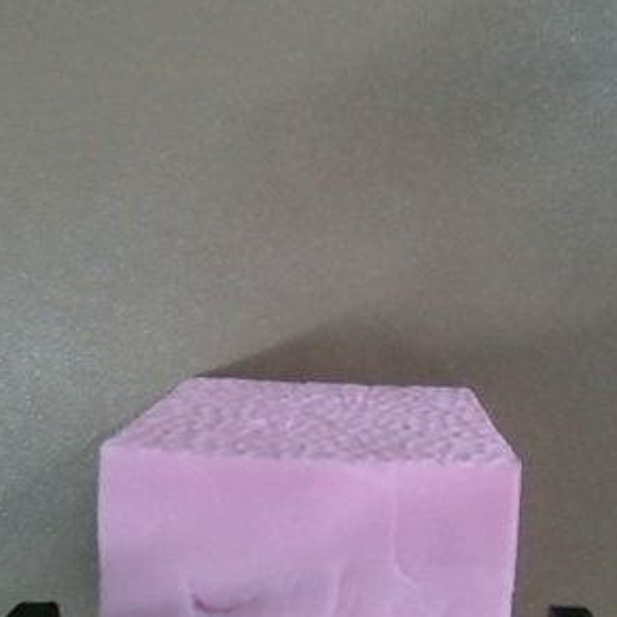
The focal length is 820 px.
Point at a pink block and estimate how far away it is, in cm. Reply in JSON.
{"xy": [308, 543], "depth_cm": 11.7}
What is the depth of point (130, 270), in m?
0.172
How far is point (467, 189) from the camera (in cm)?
16.9
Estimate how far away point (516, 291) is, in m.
0.172
